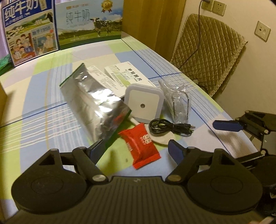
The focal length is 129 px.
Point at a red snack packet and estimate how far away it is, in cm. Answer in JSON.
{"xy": [140, 143], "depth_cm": 17.9}
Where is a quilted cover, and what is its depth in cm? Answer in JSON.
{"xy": [207, 51], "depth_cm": 62.4}
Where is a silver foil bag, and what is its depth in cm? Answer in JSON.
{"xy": [95, 107], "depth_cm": 19.0}
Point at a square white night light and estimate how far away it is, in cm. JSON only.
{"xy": [144, 103], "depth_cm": 21.2}
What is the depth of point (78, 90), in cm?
20.5
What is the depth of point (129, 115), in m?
0.206
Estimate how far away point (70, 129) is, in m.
0.204
